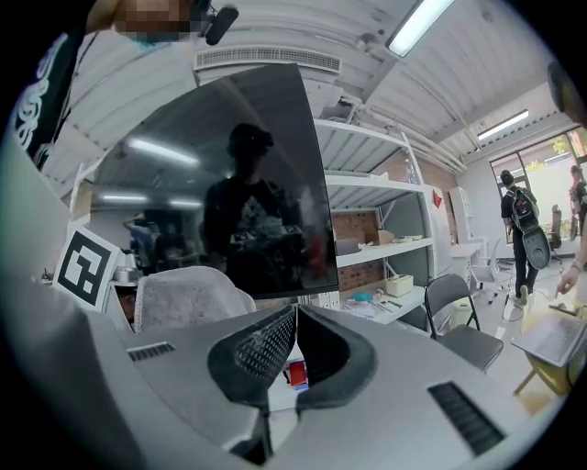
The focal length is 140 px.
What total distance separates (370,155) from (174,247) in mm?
1548

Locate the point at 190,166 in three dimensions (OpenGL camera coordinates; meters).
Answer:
(-0.260, 0.170, -0.268)

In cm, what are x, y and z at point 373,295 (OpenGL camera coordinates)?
(64.1, -49.3, -102.7)

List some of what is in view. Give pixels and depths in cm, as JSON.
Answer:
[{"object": "cloth", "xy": [187, 299], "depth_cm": 12.2}]

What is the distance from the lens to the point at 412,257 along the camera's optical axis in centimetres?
113.2

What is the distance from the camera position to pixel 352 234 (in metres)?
1.47

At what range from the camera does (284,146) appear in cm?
28.1

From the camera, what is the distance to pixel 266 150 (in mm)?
279

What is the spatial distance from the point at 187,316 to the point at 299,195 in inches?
10.63

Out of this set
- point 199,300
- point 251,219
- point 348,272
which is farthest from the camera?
point 348,272

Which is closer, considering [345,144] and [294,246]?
[294,246]

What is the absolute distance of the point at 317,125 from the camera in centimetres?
75.3

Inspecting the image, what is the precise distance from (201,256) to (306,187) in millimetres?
273

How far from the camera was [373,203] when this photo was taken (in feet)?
4.38

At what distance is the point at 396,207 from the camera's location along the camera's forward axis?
125.8 centimetres

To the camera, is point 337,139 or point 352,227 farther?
point 352,227

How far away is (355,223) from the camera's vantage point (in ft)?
4.88

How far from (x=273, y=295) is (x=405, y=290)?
117.4cm
